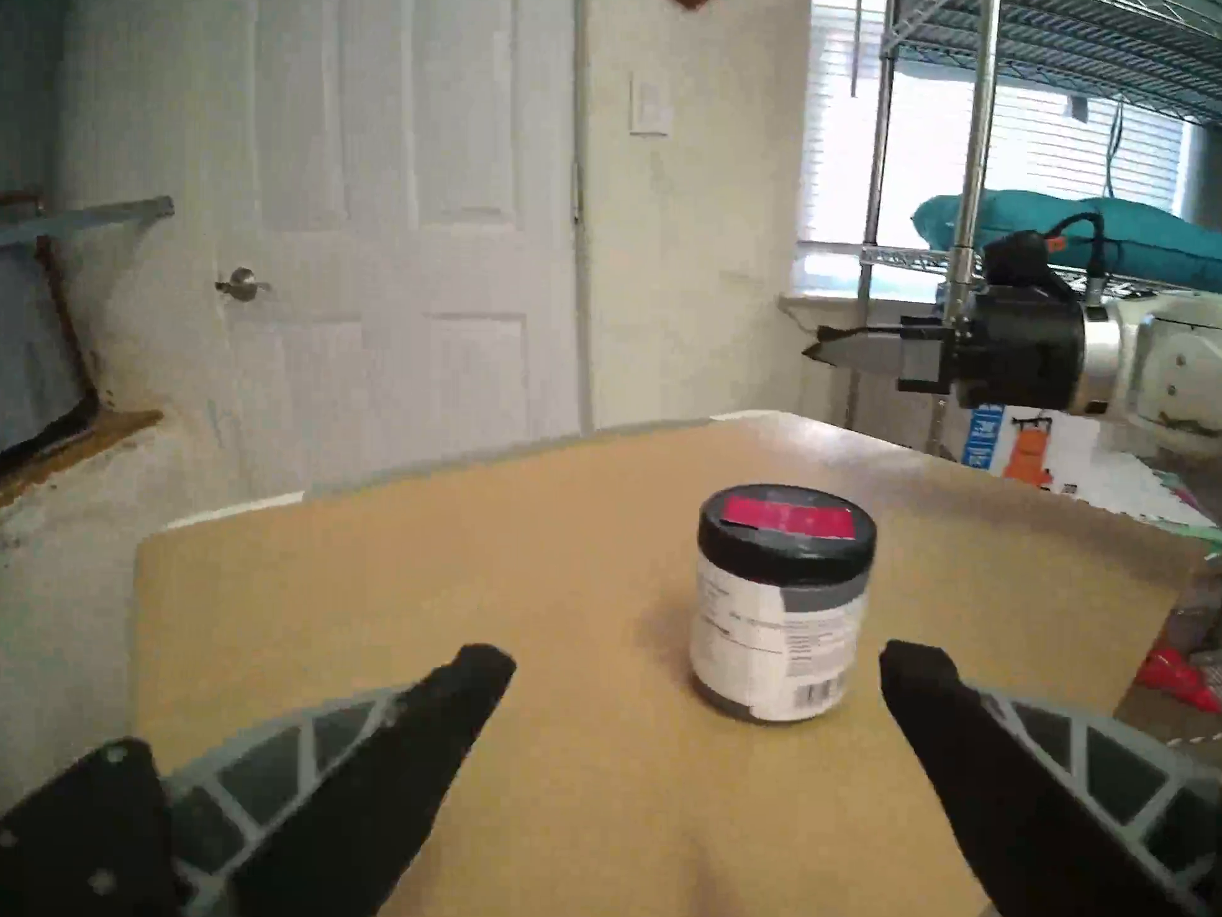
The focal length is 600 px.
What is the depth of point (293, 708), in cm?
23.2
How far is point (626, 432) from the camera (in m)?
0.60
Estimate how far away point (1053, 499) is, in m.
0.52
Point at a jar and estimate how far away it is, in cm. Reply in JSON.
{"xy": [781, 615], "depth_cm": 22.3}
